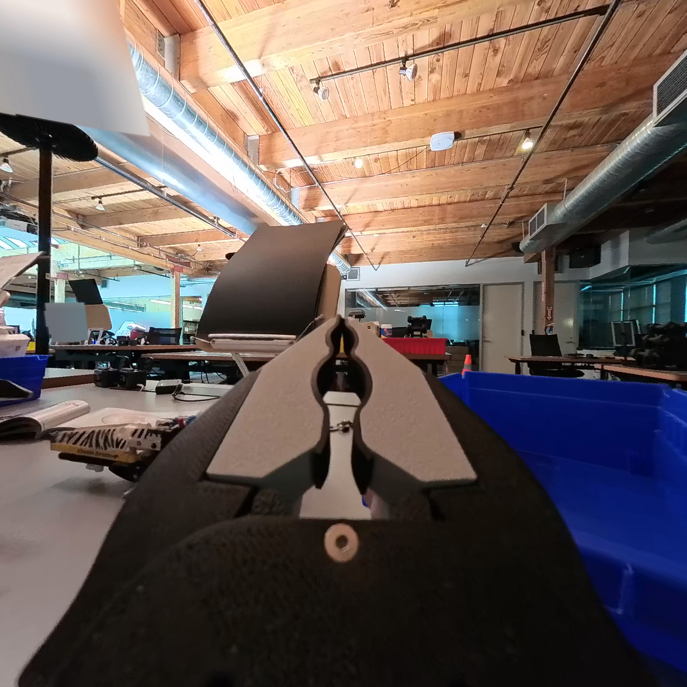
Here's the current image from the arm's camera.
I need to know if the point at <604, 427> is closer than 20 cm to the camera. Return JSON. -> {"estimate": false}
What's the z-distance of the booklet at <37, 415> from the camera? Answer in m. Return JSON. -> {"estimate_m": 0.426}
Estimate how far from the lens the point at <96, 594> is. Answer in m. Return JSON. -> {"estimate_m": 0.047}
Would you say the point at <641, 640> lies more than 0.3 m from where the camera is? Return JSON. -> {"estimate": false}
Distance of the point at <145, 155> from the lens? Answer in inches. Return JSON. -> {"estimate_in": 105.1}
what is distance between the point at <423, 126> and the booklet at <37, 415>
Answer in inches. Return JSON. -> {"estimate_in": 153.4}
